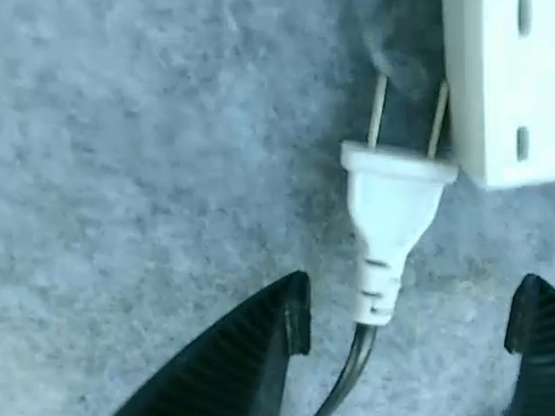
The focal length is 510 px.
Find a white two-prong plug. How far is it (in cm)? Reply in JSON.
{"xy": [397, 185], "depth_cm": 10.7}
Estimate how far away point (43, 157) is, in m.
0.112
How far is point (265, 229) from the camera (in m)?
0.121
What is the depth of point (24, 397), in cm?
14.1
